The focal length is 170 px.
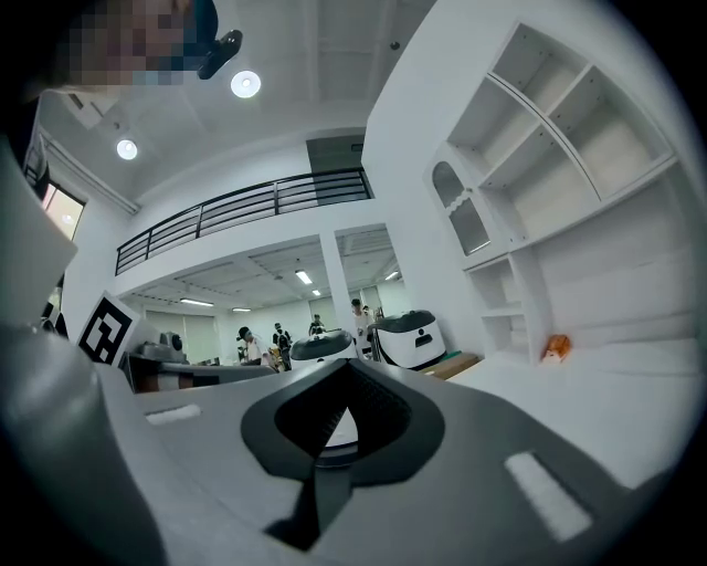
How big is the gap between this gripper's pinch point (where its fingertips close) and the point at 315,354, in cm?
112.0

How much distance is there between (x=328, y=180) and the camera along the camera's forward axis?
2.617 meters

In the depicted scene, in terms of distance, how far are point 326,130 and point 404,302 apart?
4553 mm

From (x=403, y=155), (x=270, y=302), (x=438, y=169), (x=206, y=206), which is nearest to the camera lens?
(x=438, y=169)

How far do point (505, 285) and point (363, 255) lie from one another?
3229 millimetres

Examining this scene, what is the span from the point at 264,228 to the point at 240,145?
230.7 centimetres

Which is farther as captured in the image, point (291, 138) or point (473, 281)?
point (291, 138)

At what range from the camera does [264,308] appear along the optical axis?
4749 millimetres

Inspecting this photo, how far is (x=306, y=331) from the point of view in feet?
15.499

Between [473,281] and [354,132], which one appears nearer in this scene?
[473,281]

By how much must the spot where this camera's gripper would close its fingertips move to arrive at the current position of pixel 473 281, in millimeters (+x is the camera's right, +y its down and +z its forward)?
(639, -51, 662)

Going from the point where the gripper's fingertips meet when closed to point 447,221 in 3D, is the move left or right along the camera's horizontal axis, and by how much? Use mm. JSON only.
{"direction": "right", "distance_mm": 528}

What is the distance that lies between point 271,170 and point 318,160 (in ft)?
4.765

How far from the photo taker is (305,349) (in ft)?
3.686

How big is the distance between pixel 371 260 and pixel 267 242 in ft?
8.721

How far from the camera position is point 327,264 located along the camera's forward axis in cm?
212.7

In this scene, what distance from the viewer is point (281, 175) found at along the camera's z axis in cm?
267.9

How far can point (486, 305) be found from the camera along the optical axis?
0.750 metres

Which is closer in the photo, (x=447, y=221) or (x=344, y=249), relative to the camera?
(x=447, y=221)

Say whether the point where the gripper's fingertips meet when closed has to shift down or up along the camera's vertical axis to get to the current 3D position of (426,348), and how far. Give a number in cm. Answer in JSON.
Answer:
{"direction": "down", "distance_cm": 49.0}

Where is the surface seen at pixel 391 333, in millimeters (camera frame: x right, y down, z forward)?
(314, 424, 1302)

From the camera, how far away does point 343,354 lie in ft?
3.699

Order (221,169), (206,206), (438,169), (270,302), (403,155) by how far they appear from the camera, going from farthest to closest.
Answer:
(270,302), (221,169), (206,206), (403,155), (438,169)

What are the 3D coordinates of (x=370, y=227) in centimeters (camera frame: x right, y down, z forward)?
(25.9, -78.0, 236.2)

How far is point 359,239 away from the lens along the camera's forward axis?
3.093 m

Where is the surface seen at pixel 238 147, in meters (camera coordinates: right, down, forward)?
(-2.354, -2.738, 2.493)

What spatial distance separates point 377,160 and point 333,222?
1069 millimetres
